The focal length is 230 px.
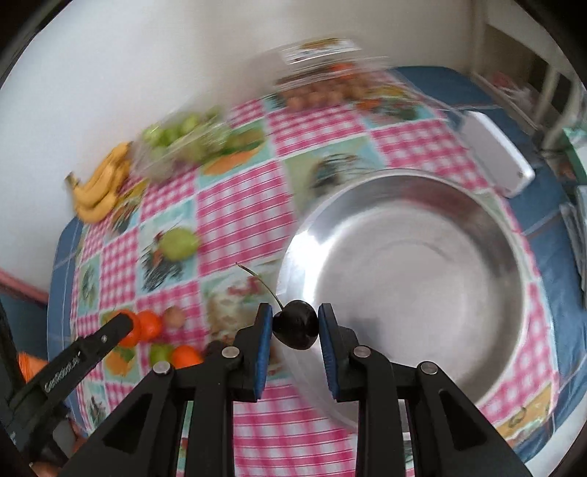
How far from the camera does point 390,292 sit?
0.615 feet

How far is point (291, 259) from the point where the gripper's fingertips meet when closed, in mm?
68

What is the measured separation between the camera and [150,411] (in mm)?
43

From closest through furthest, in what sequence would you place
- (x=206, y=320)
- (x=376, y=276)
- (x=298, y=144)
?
(x=376, y=276) < (x=206, y=320) < (x=298, y=144)

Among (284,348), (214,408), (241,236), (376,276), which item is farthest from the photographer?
(241,236)

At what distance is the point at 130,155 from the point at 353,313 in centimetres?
53.1

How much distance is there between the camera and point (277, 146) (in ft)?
0.918

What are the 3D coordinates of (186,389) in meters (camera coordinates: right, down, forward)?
(-0.036, 0.047, 0.060)

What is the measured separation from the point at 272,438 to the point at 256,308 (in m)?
0.136

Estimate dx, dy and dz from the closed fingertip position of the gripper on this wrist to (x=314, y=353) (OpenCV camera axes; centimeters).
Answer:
(1.7, 5.0, 4.8)

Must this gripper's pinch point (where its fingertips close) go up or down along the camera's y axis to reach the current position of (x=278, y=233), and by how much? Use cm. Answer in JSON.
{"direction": "up", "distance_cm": 5.6}

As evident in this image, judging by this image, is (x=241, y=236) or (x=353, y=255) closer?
(x=353, y=255)

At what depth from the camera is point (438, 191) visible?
181 mm

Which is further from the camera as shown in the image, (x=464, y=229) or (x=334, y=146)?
(x=334, y=146)

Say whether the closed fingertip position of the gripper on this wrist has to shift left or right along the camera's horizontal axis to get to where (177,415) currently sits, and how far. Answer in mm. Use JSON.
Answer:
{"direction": "left", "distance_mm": 39}

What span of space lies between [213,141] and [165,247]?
162 mm

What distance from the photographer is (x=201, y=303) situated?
0.232 meters

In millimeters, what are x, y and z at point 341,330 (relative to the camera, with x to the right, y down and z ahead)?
(21, 34, 92)

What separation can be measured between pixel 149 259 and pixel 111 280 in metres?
0.111

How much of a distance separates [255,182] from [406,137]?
20.5 centimetres

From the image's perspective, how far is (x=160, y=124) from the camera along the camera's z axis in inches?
12.12

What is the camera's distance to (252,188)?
0.267m

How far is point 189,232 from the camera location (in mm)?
239

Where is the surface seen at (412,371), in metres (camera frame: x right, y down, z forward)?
(0.045, 0.045, 0.067)

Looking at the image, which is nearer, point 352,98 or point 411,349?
point 411,349

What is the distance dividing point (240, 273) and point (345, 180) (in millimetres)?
153

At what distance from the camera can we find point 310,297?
200 mm
